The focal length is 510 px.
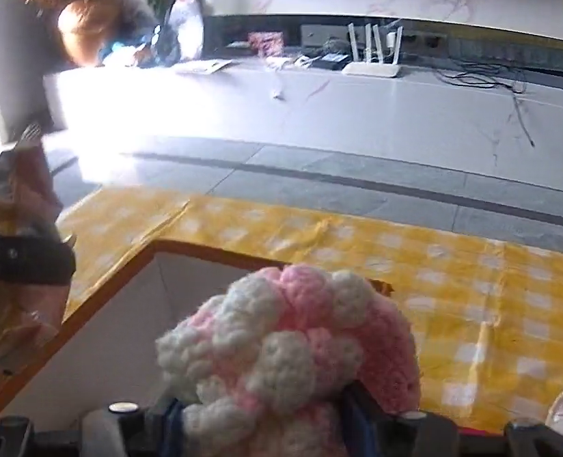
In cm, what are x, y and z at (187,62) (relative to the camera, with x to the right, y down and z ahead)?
(-38.4, -69.1, 201.7)

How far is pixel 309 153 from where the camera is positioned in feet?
6.047

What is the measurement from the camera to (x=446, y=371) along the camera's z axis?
418 millimetres

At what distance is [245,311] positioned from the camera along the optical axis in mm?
112

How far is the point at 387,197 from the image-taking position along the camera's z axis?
60.63 inches

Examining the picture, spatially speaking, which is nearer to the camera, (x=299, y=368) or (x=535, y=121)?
(x=299, y=368)

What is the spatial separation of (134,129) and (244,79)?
605 millimetres

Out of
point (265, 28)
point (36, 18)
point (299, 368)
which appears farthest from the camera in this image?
point (36, 18)

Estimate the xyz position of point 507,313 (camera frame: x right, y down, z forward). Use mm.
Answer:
(229, 82, 476)

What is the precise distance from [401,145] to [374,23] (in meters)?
0.484

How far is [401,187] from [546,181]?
20.14 inches

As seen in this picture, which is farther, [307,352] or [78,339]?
[78,339]

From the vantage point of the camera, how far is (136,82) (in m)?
2.039

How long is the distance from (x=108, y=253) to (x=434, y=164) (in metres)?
1.339

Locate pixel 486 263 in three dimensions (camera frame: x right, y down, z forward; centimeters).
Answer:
(23.5, 3.7, 55.3)

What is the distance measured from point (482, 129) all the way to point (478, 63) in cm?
31.8

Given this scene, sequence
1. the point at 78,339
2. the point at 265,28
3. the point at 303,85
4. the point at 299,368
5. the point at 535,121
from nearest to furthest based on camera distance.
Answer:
1. the point at 299,368
2. the point at 78,339
3. the point at 535,121
4. the point at 303,85
5. the point at 265,28

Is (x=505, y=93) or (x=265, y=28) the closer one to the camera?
(x=505, y=93)

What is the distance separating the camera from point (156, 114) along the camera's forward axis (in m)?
2.078

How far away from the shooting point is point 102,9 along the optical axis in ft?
6.742

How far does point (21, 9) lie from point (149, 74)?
0.911m

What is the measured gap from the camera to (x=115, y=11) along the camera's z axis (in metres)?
2.108

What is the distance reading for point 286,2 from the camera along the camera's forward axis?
1.881 m
